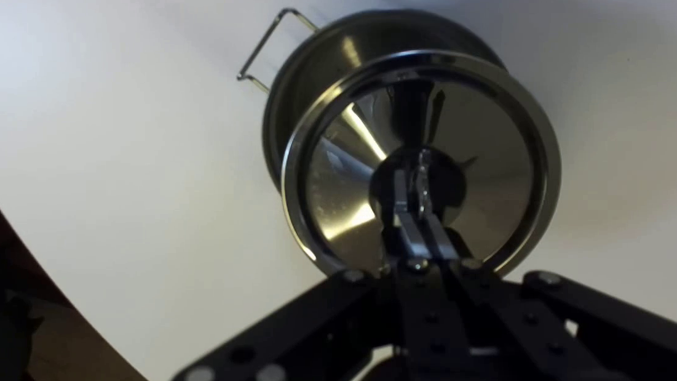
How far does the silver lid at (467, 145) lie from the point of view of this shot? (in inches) 6.8 in from the camera.
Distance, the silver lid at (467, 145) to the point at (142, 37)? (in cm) Somewhere around 15.4 cm.
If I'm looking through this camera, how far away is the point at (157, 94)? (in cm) 22.0 cm.
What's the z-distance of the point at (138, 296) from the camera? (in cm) About 28.5 cm.
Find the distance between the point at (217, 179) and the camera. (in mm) Depth: 240 mm.
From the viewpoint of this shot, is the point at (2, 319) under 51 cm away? No.
